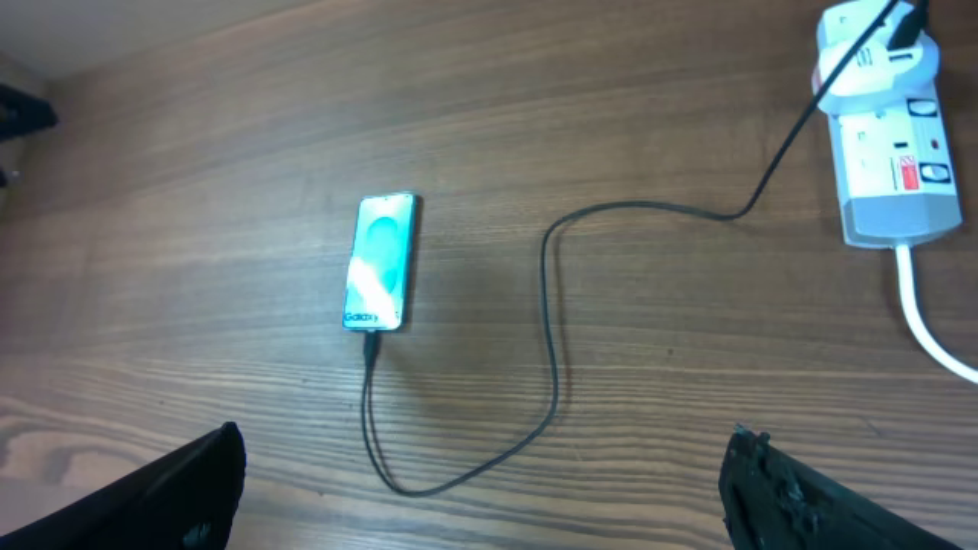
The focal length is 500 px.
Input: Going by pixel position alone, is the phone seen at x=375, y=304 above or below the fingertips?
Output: Above
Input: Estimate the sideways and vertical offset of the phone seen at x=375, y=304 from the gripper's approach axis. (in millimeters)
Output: 112 mm to the left, then 164 mm down
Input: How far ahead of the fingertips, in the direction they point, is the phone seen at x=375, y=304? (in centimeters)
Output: About 36.7 cm
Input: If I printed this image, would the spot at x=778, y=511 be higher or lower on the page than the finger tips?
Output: Lower
